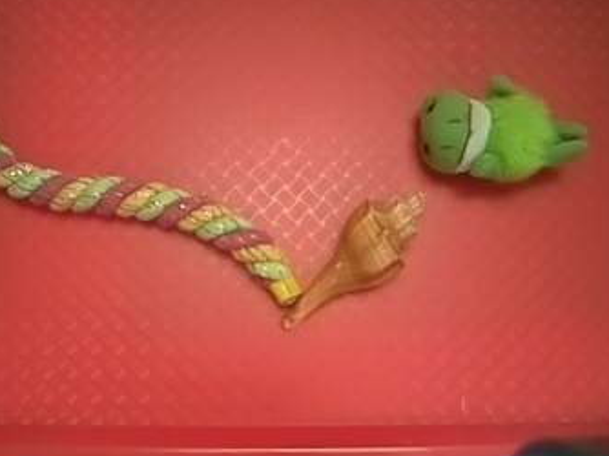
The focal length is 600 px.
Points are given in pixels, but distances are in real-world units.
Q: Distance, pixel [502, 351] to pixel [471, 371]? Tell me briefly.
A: Straight line: 18 millimeters.
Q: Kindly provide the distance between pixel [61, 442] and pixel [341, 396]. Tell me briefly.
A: Around 133 millimeters.
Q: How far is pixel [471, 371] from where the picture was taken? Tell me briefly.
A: About 287 millimeters.
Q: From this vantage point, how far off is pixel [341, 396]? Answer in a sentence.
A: The camera is 281 millimeters from pixel [341, 396].
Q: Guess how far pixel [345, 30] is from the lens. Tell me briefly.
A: Close to 318 millimeters.
